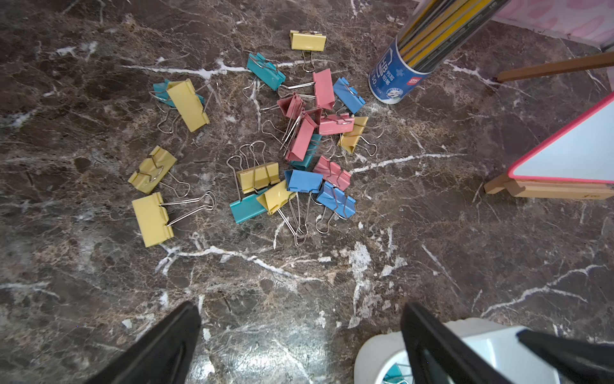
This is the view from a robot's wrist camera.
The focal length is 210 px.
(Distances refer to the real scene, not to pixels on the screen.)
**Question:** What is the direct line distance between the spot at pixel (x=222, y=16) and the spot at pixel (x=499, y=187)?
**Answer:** Best guess: 0.490 meters.

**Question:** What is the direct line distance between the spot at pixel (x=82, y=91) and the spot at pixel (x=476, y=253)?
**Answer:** Best guess: 0.581 meters.

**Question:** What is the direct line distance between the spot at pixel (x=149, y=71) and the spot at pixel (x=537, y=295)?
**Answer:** Best guess: 0.658 meters.

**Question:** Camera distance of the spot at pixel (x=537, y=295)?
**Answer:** That's 0.347 meters.

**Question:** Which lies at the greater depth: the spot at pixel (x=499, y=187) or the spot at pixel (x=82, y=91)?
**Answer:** It's the spot at pixel (x=499, y=187).

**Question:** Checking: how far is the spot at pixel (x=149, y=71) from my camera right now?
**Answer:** Depth: 0.279 meters.

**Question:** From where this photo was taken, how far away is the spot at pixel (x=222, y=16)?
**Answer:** That's 0.313 meters.

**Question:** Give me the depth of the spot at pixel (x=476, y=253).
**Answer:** About 0.336 meters.

